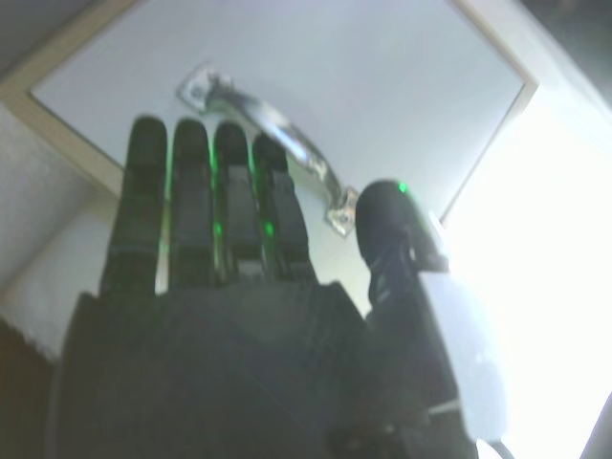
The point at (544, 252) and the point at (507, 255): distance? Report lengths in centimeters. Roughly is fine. around 7 cm
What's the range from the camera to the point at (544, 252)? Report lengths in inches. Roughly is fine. around 18 in
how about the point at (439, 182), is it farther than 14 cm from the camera yes
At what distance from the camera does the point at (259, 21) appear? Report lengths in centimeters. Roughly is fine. around 20 cm
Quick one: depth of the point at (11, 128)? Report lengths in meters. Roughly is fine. around 0.19 m
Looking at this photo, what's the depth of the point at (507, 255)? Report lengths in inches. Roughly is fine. around 18 in
